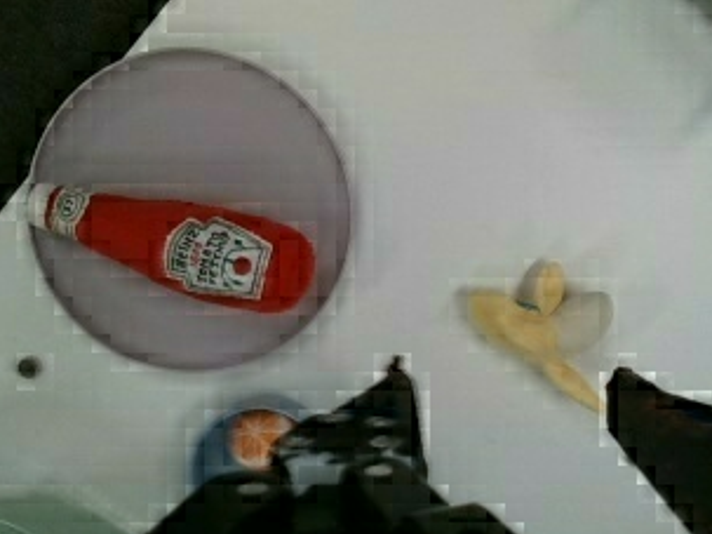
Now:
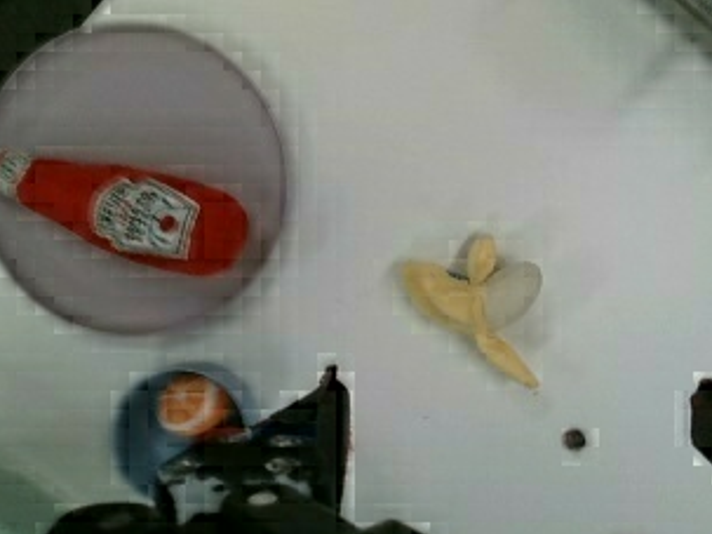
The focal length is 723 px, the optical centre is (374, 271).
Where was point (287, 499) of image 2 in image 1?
on the gripper
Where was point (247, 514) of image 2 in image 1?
on the gripper
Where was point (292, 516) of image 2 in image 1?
on the gripper
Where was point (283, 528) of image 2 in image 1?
on the gripper
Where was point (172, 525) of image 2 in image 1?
on the gripper
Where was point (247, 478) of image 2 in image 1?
on the gripper
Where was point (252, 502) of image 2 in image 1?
on the gripper
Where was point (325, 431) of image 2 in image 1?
on the gripper
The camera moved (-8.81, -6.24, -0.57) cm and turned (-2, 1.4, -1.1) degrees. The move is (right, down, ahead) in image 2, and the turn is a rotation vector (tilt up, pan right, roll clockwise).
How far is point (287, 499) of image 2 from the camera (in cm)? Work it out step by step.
In image 1: it moves with the camera, so can't triangulate
Depth by eye ≈ 10.0 cm
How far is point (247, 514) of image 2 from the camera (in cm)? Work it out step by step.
In image 1: it moves with the camera, so can't triangulate
Depth by eye ≈ 9.6 cm
